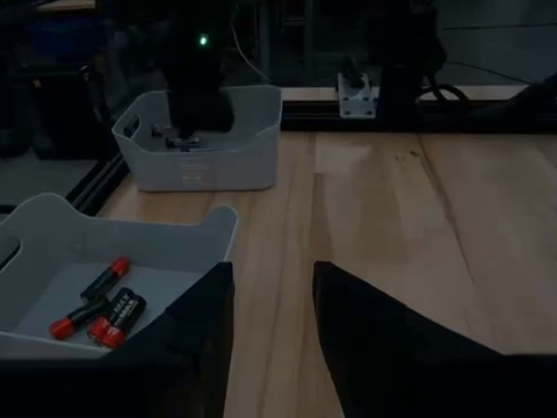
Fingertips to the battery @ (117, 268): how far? About 26.4 cm straight-line.
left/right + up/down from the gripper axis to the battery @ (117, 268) It's 12.3 cm to the left and 10.9 cm down.
